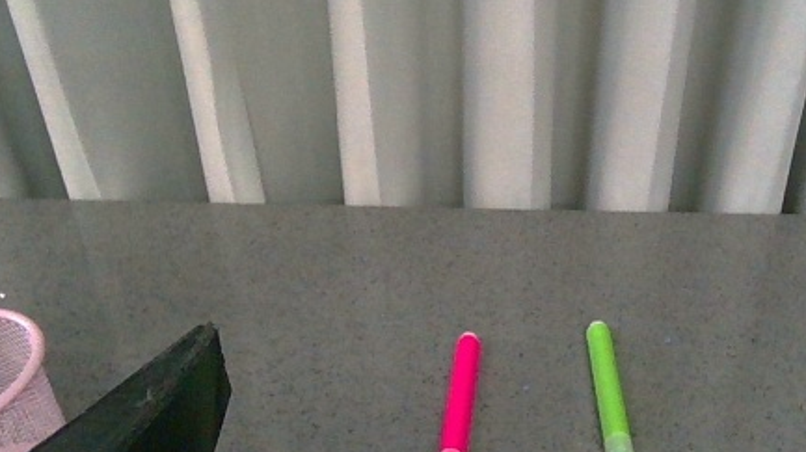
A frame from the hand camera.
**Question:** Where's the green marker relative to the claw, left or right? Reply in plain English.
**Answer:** Relative to the gripper, the green marker is on the right.

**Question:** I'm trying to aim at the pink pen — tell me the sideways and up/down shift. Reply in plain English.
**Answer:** Lining up the fingers on the pink pen means moving them 6mm left and 259mm down.

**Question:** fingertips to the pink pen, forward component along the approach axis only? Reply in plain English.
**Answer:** To be level with the pink pen, the gripper must still advance 246mm.

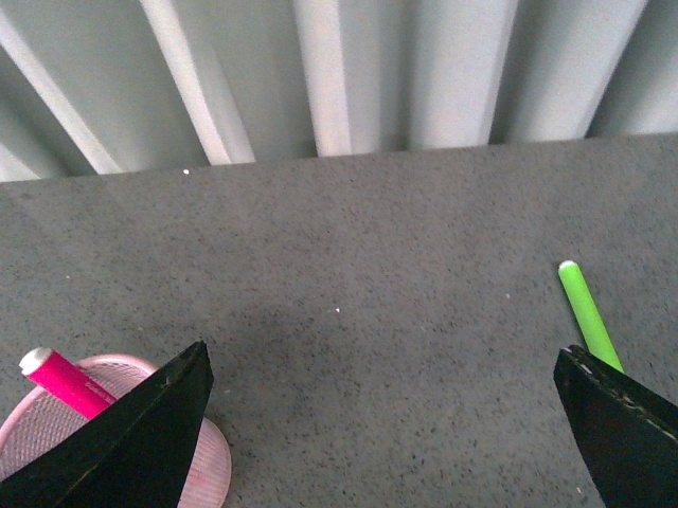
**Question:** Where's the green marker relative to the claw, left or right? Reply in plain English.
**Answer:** Relative to the gripper, the green marker is on the right.

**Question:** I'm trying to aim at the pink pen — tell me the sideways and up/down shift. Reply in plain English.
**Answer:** Lining up the fingers on the pink pen means moving them 143mm left and 68mm down.

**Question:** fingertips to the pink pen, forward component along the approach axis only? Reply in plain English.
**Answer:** To be level with the pink pen, the gripper must still advance 65mm.

